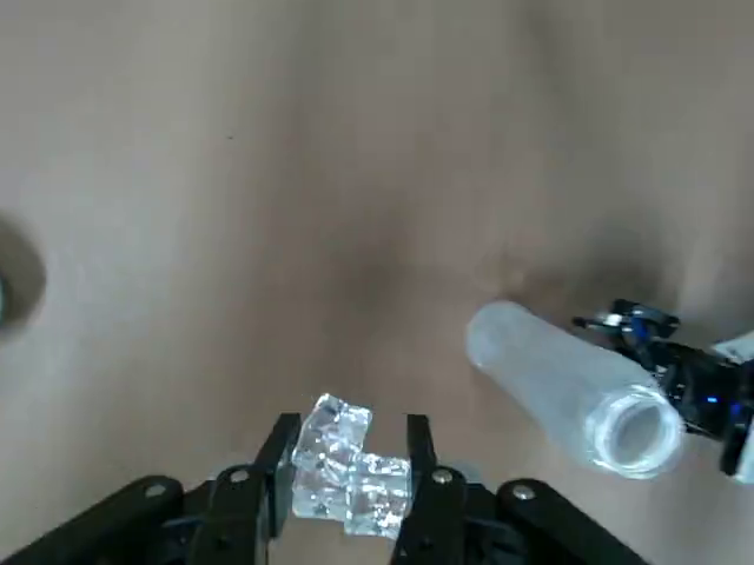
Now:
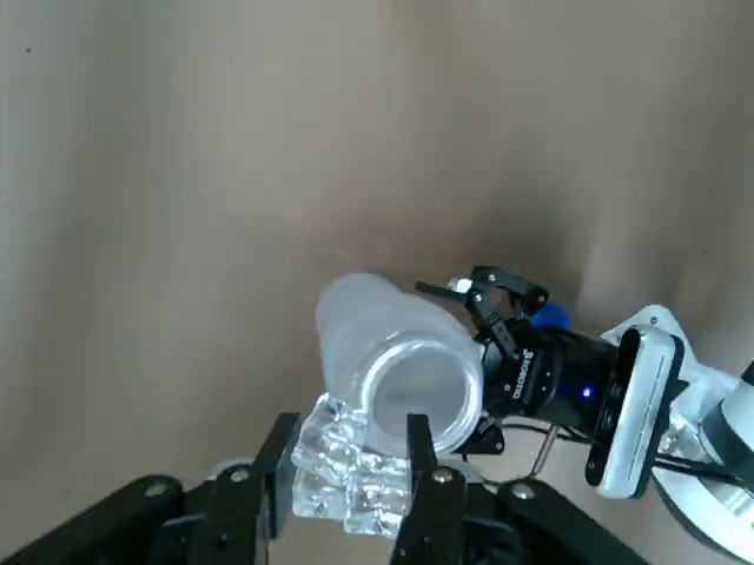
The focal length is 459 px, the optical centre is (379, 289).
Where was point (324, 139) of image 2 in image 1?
[469, 190]
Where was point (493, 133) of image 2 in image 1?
[609, 174]
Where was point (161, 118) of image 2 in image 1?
[336, 182]
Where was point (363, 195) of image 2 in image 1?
[501, 236]
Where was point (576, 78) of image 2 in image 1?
[681, 119]
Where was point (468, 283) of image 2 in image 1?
[617, 317]
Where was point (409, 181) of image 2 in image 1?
[538, 221]
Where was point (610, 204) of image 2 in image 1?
[706, 227]
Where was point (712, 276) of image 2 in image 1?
out of view
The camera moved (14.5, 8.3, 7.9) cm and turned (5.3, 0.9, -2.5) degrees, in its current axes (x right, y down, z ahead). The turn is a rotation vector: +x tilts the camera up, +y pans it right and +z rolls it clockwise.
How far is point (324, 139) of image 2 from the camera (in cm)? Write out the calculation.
Match in image 1: (469, 190)
Lens distortion: small
Without the rotation = (469, 190) rotated by (-5.3, -0.9, 2.5) degrees = (463, 238)
Parallax in x = 463 - 324 = 139 px
Pixels from centre = 463 - 379 = 84 px
Depth = (focal length * move right - pixels from centre * move ahead) / parallax = (459 * 14.5 - 84 * 7.9) / 139 = (6655.5 - 663.6) / 139 = 5991.9 / 139 = 43.1 cm
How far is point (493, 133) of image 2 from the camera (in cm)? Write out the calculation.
Match in image 1: (609, 174)
Lens distortion: small
Without the rotation = (609, 174) rotated by (-5.3, -0.9, 2.5) degrees = (600, 229)
Parallax in x = 600 - 493 = 107 px
Pixels from centre = 600 - 379 = 221 px
Depth = (focal length * move right - pixels from centre * move ahead) / parallax = (459 * 14.5 - 221 * 7.9) / 107 = (6655.5 - 1745.9) / 107 = 4909.6 / 107 = 45.9 cm
